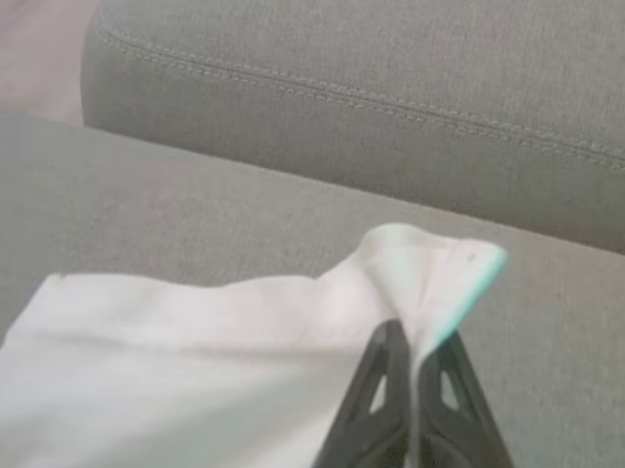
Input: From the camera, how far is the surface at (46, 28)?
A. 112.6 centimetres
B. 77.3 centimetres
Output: A.
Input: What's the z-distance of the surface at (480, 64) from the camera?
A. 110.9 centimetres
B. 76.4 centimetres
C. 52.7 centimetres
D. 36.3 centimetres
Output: D.
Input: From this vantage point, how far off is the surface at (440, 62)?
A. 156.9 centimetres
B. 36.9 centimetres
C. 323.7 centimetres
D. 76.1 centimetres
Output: B.
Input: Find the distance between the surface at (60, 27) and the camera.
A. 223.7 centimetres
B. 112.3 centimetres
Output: B.
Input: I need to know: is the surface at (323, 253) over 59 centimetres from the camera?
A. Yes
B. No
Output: B.
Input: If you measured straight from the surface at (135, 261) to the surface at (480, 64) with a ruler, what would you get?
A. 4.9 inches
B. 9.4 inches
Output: B.
